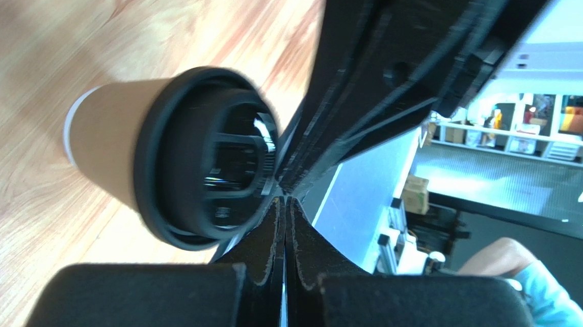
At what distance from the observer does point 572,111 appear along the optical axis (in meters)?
3.65

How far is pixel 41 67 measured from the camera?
0.548 feet

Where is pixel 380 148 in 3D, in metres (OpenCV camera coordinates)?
(0.186, -0.031, 0.694)

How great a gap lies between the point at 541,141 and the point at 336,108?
4.55 meters

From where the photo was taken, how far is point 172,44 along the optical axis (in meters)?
0.23

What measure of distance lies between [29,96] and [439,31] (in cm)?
18.9

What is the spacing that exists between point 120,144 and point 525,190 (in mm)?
4700

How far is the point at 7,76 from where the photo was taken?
6.16 inches

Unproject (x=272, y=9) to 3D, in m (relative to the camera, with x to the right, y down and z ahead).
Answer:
(-0.018, -0.148, 0.317)

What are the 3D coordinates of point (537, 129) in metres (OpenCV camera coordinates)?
(2.774, -0.385, 3.738)

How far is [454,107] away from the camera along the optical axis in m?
0.15

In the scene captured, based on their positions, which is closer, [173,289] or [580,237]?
[173,289]

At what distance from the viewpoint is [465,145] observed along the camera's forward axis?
162.39 inches

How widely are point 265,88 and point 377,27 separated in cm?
22.8

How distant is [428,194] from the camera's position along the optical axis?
421.5 cm

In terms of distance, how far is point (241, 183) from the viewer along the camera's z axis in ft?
0.51

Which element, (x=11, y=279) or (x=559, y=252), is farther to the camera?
(x=559, y=252)

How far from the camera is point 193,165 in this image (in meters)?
0.13

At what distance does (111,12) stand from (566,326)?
119.2cm

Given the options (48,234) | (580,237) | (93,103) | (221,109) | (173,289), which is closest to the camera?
(173,289)

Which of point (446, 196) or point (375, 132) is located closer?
point (375, 132)

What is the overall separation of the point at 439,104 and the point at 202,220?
118 mm

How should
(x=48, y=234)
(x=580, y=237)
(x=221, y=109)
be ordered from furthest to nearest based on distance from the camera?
(x=580, y=237) > (x=48, y=234) > (x=221, y=109)
